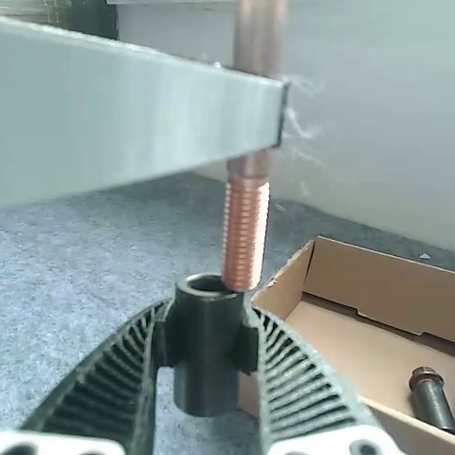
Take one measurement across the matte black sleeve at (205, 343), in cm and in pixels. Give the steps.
Actual span ≈ 3.8 cm
Endpoints: (205, 274), (205, 416)
Span in pixels = 416 - 274 = 142 px
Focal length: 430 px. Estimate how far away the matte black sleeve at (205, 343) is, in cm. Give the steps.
Depth = focal length * actual span / span in pixels = 430 * 3.8 / 142 = 11.5 cm
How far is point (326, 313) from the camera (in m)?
0.355
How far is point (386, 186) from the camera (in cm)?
48.5
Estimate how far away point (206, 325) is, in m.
0.105
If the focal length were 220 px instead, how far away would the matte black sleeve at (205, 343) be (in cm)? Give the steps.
Depth = focal length * actual span / span in pixels = 220 * 3.8 / 142 = 5.9 cm
